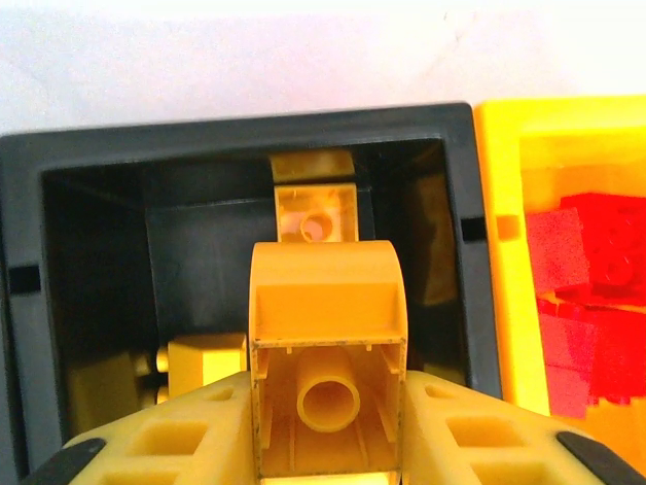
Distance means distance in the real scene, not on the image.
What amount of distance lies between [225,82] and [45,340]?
0.128m

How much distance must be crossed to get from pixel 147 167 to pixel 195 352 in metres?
0.071

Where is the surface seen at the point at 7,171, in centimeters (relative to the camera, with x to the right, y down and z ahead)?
(-7.4, -1.7, 9.4)

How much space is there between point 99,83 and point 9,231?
104 millimetres

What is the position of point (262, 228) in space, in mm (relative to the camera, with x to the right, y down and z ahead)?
(-26, -6, 173)

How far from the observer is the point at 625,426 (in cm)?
19.3

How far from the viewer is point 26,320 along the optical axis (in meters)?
0.094

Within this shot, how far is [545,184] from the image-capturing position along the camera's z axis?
188 mm

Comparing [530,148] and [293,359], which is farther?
[530,148]

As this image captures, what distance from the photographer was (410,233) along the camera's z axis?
141mm

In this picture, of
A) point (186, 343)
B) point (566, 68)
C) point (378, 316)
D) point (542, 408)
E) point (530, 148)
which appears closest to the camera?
point (378, 316)

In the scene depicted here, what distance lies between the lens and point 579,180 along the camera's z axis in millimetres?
189

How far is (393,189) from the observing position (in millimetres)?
159

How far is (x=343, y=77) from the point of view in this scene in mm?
184

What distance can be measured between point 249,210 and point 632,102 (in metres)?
0.136

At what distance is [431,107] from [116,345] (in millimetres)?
118

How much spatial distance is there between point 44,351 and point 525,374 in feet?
0.392

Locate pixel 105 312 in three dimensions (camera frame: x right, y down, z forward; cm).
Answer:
(-6.6, 2.1, 12.3)

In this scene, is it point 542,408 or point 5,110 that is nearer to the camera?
point 542,408

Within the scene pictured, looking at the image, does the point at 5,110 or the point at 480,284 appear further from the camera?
the point at 5,110

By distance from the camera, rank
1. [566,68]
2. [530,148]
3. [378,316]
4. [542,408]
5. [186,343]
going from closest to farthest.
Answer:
[378,316]
[542,408]
[530,148]
[186,343]
[566,68]

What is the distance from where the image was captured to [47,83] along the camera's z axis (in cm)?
16.9

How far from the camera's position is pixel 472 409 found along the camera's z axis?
0.235ft
